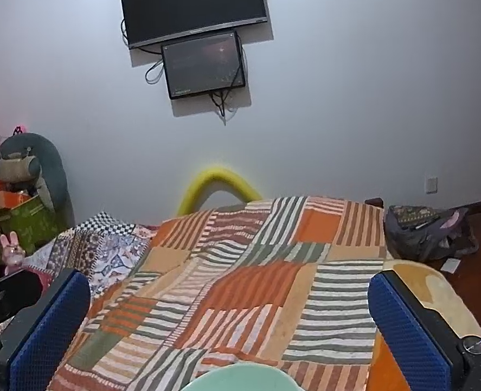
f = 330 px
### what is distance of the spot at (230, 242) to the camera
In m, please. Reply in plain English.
The camera is separated from the spot at (230, 242) by 0.88 meters.

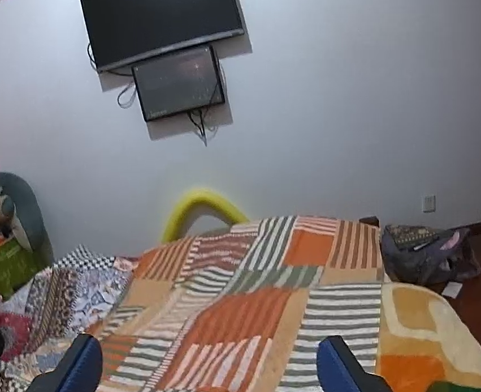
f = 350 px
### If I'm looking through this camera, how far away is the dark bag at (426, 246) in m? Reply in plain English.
Looking through the camera, the dark bag at (426, 246) is about 1.45 meters away.

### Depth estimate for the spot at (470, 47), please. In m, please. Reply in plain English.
Seen from the camera, the spot at (470, 47) lies at a depth of 1.56 meters.

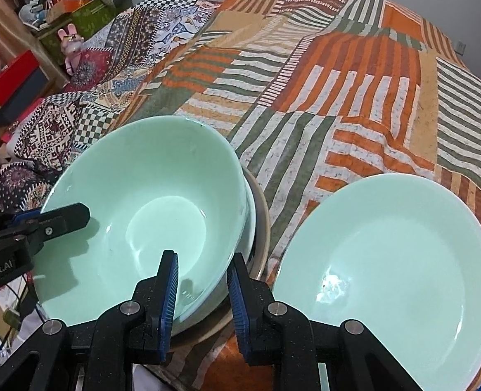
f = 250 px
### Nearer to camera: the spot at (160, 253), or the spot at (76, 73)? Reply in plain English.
The nearer to the camera, of the spot at (160, 253) and the spot at (76, 73), is the spot at (160, 253).

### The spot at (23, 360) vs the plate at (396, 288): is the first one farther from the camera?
No.

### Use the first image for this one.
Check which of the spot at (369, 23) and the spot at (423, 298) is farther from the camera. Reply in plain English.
Out of the spot at (369, 23) and the spot at (423, 298), the one further from the camera is the spot at (369, 23).

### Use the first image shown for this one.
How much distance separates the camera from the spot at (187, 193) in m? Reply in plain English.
Along the camera's viewing axis, the spot at (187, 193) is 1.82 meters out.

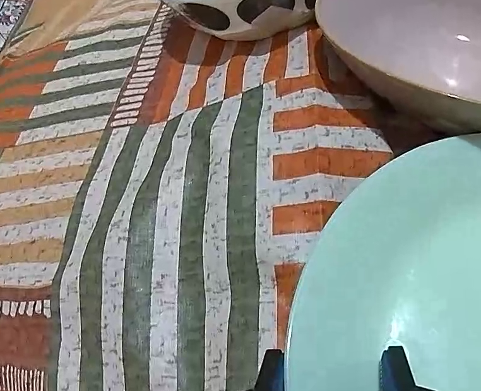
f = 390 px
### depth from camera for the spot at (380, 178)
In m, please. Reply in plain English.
The range from the camera to the spot at (380, 178) is 0.13 meters.

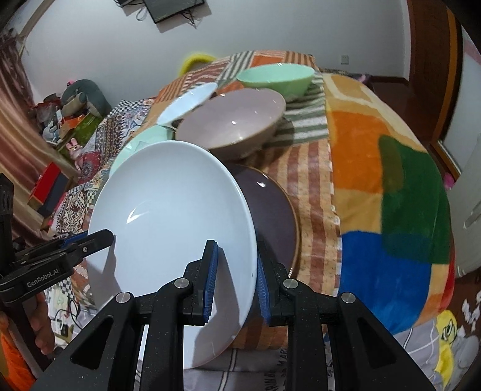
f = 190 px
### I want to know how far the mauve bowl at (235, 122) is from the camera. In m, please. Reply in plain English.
The mauve bowl at (235, 122) has a depth from the camera of 0.28 meters.

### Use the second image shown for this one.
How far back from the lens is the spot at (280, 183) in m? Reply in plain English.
Along the camera's viewing axis, the spot at (280, 183) is 1.76 meters out.

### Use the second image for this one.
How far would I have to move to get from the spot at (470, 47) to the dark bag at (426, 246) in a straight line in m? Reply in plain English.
The estimated distance from the dark bag at (426, 246) to the spot at (470, 47) is 1.20 meters.

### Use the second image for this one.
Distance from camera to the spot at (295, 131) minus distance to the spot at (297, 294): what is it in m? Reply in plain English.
The distance from the camera to the spot at (295, 131) exceeds that to the spot at (297, 294) by 1.10 meters.

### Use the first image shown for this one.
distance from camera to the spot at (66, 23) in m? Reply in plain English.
Seen from the camera, the spot at (66, 23) lies at a depth of 1.57 meters.

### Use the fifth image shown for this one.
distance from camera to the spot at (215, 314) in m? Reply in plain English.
From the lens, the spot at (215, 314) is about 0.10 meters away.

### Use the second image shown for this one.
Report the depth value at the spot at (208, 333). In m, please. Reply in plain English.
Along the camera's viewing axis, the spot at (208, 333) is 0.56 meters out.

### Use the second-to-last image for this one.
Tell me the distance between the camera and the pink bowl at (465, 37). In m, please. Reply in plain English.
Along the camera's viewing axis, the pink bowl at (465, 37) is 0.20 meters out.

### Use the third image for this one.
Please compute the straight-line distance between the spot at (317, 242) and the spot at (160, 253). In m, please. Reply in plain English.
The distance separating the spot at (317, 242) and the spot at (160, 253) is roughly 0.11 meters.

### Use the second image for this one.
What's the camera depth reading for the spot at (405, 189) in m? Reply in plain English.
The scene depth at the spot at (405, 189) is 1.77 meters.

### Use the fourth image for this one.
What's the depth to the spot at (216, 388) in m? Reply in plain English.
The spot at (216, 388) sits 0.13 meters from the camera.

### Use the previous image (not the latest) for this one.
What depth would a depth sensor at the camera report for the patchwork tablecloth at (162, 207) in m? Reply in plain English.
In camera coordinates, the patchwork tablecloth at (162, 207) has a depth of 0.18 meters.

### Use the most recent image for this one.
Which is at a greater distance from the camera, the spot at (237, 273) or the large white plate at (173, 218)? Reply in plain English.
Comparing the large white plate at (173, 218) and the spot at (237, 273), the more distant object is the large white plate at (173, 218).

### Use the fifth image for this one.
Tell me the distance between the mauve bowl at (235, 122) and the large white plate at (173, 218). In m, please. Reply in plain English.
The actual distance between the mauve bowl at (235, 122) and the large white plate at (173, 218) is close to 0.20 meters.

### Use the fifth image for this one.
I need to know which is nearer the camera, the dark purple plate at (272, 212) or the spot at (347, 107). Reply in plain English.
Of the spot at (347, 107) and the dark purple plate at (272, 212), the one nearer the lens is the dark purple plate at (272, 212).

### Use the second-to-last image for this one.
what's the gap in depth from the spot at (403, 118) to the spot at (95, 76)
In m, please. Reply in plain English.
Along the depth axis, the spot at (95, 76) lies beyond the spot at (403, 118) by 0.09 meters.

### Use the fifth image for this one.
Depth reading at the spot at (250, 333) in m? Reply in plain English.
Measured from the camera, the spot at (250, 333) is 0.14 meters away.

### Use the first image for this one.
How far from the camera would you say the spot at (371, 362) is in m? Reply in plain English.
The spot at (371, 362) has a depth from the camera of 0.38 meters.

